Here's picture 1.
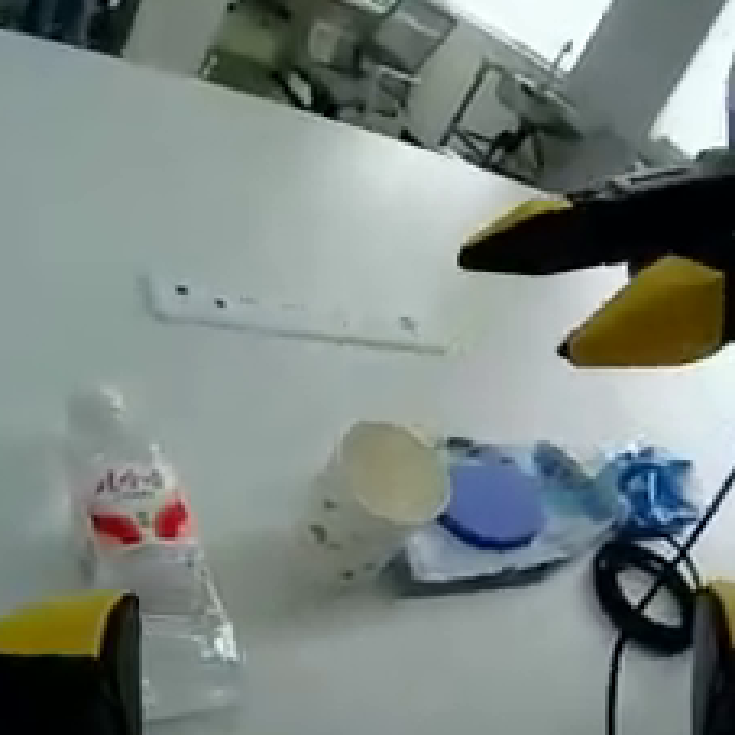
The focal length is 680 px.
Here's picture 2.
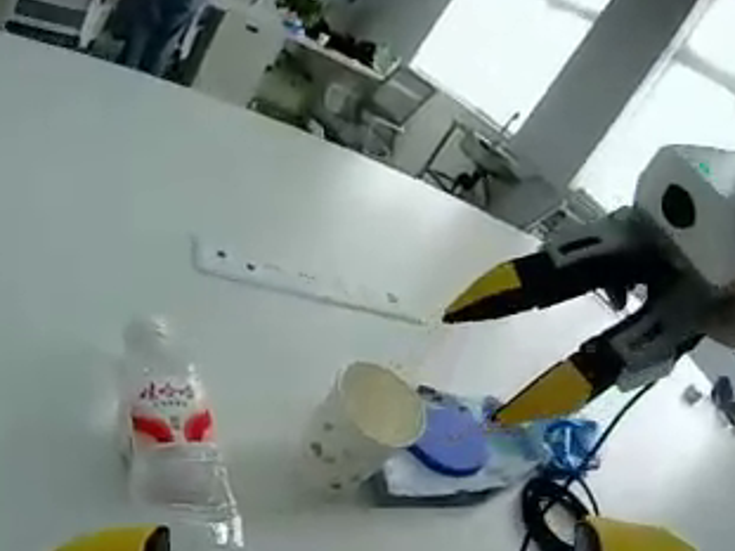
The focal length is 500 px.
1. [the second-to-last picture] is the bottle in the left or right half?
left
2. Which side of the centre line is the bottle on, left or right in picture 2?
left
